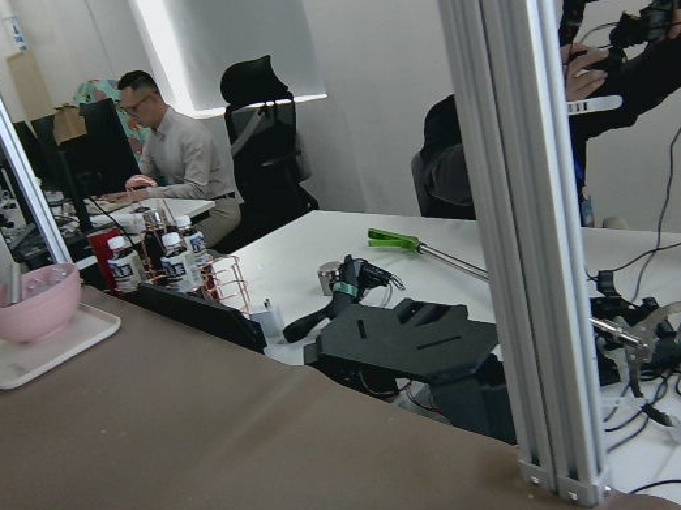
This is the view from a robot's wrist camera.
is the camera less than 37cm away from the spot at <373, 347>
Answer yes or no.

no

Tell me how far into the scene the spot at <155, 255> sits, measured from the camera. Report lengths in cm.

It's 109.1cm away.

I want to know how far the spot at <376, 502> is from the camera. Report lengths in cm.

51.8cm or so.

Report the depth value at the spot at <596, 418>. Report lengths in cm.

Maybe 45.1cm.

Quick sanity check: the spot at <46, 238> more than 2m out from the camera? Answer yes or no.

no

